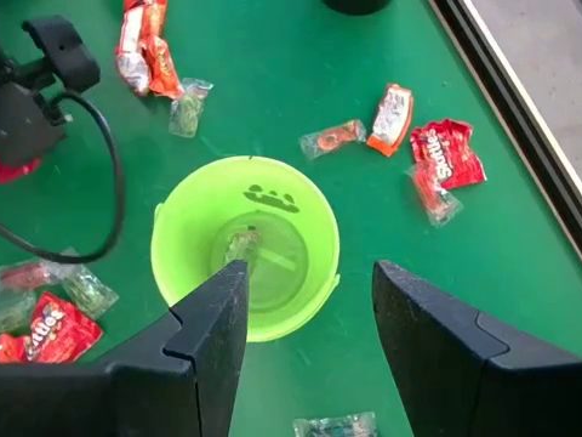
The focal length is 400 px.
**In the camera's view, which way would the green cup at (245,193) need to slide to line up with the red packet at (439,140): left or right?**
right

**From the camera's view, the green cup at (245,193) is on which side of the red packet at (439,140): right or left?**
left

